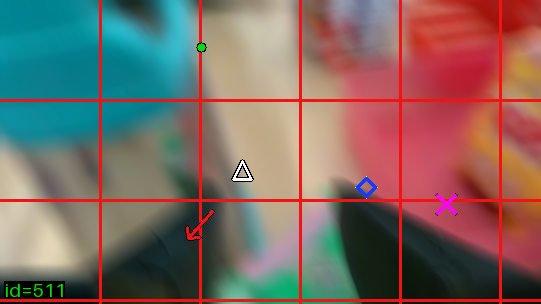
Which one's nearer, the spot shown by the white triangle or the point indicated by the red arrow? point indicated by the red arrow
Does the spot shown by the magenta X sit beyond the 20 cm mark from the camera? Yes
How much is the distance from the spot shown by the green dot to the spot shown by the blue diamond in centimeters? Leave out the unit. 30.8
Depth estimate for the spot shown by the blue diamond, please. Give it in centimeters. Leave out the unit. 32.4
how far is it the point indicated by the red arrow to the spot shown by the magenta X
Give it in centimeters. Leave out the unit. 28.8
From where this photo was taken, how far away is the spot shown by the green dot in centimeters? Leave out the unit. 50.1
